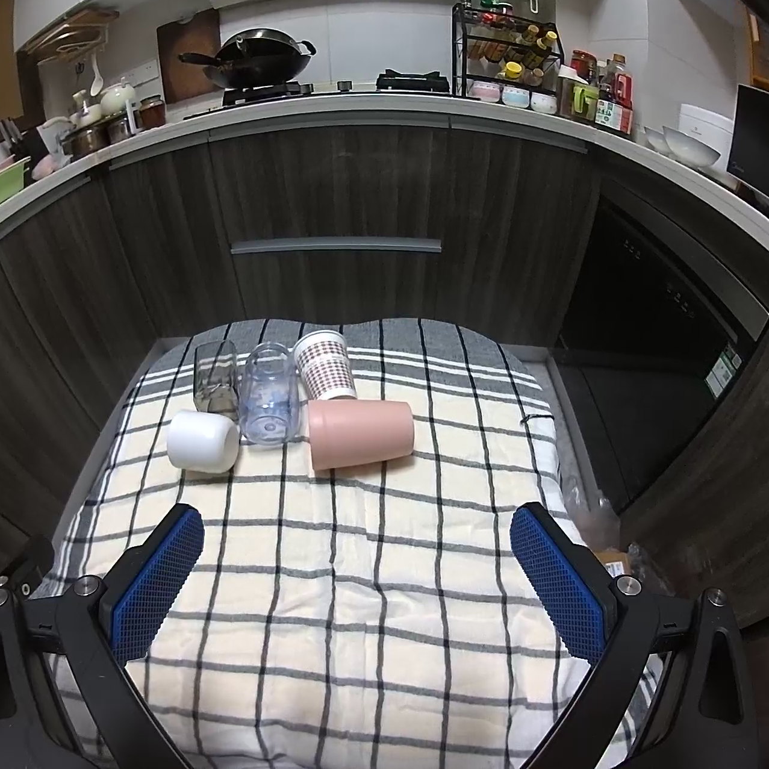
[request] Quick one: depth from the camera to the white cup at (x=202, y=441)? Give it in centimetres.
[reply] 35.8
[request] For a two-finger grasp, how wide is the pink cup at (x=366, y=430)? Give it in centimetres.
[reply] 6.4
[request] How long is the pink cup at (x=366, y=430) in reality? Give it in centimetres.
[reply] 10.4
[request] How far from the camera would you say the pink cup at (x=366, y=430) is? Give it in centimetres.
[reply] 36.3
